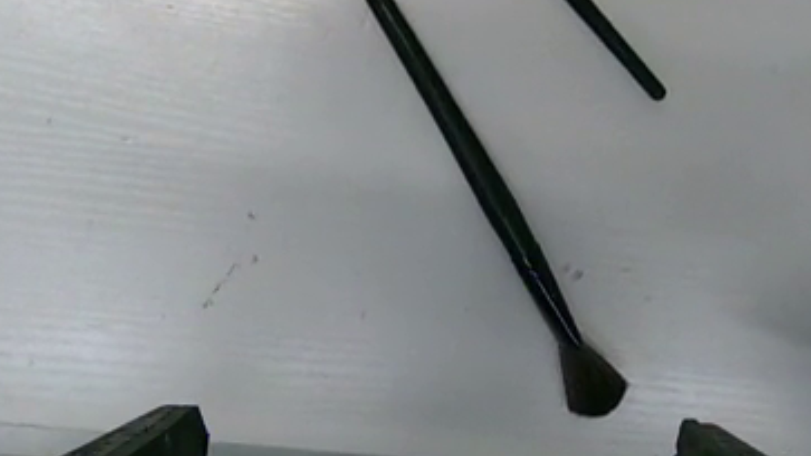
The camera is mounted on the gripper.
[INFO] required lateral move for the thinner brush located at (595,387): right
